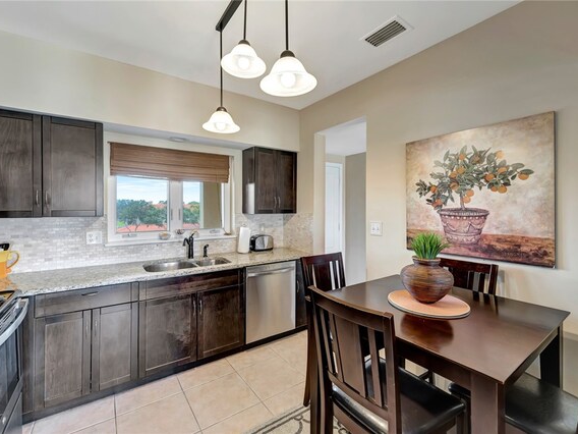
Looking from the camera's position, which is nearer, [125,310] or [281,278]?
[125,310]

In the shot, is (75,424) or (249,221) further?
(249,221)

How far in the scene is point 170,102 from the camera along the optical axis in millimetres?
2549

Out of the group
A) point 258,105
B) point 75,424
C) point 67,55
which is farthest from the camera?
point 258,105

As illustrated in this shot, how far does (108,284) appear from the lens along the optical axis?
1.98m

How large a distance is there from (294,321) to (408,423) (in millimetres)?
2018

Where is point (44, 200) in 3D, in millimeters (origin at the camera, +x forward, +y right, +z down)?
(2020, -1919, -131)

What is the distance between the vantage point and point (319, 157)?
3.36 meters

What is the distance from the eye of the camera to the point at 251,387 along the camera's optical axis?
7.09 feet

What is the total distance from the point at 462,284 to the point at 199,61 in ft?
9.01

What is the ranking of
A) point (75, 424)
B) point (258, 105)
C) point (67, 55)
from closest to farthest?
point (75, 424) < point (67, 55) < point (258, 105)

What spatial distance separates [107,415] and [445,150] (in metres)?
3.14

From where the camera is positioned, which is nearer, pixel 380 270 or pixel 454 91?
pixel 454 91

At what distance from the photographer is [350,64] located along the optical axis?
2422 millimetres

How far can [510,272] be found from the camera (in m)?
1.79

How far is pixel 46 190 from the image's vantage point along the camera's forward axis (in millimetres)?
2022

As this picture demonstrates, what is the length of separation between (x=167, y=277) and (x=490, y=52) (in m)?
2.93

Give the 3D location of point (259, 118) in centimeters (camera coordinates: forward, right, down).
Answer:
(315, -35, -116)

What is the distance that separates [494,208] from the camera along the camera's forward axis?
72.3 inches

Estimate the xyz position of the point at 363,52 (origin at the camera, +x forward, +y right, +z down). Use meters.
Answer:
(2.23, 0.62, -1.37)

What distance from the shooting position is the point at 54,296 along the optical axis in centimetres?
181

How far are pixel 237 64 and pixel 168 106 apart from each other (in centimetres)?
141

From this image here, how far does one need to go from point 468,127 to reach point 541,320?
1.32m
